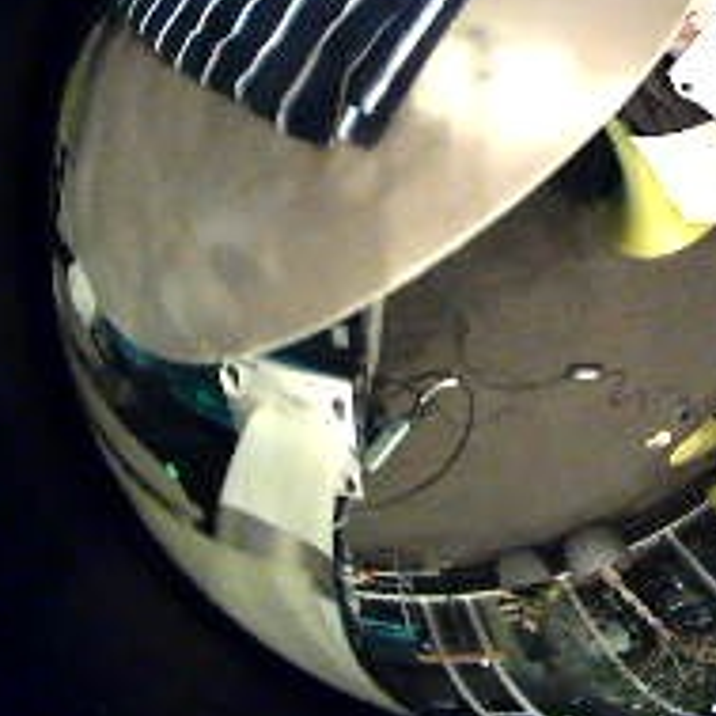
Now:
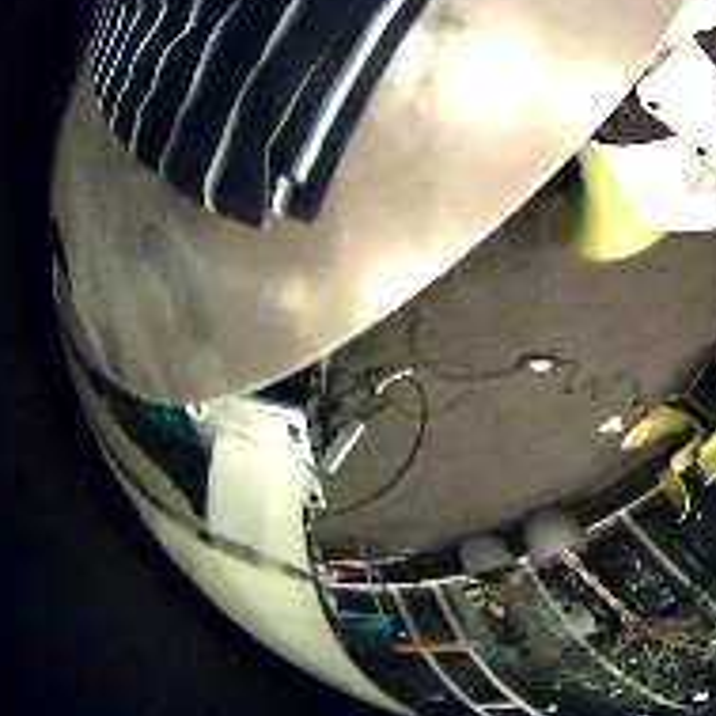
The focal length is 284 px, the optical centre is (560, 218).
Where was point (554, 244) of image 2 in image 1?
[599, 247]
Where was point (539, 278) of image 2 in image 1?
[585, 284]
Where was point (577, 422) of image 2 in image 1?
[624, 434]
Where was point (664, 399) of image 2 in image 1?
[714, 411]
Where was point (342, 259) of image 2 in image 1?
[404, 196]
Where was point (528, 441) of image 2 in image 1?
[574, 453]
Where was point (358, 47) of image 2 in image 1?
[424, 11]
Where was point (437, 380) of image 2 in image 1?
[483, 390]
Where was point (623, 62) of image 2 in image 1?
[650, 27]
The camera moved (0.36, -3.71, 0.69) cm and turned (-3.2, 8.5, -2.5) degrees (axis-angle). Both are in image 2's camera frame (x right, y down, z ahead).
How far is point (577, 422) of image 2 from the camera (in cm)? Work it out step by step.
In image 1: (624, 434)
Lens distortion: too large to triangulate
Estimated depth ~ 152.5 cm
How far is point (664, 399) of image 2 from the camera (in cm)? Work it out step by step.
In image 1: (714, 411)
Lens distortion: too large to triangulate
Estimated depth ~ 204.1 cm
